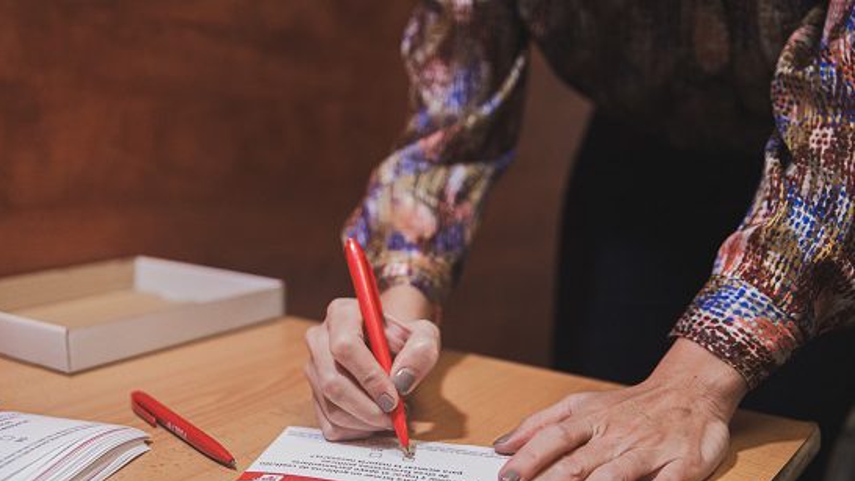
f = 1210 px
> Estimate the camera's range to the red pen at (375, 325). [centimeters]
72.4 cm
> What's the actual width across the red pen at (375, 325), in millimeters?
10 mm
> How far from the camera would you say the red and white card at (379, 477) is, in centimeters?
66.4 cm
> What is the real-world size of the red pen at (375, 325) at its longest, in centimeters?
13.5 cm
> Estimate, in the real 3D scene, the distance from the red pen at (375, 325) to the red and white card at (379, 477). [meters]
0.102 m
